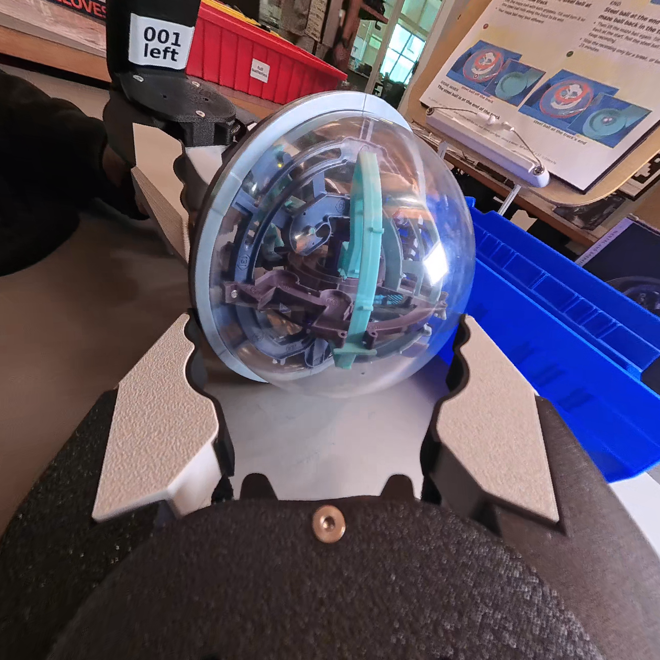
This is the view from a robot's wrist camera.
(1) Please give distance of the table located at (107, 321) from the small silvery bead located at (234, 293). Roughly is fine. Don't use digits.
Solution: Thirteen centimetres.
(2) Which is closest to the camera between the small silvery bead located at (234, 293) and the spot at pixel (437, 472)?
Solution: The spot at pixel (437, 472).
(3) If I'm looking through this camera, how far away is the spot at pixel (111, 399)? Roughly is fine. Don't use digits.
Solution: Eight centimetres.
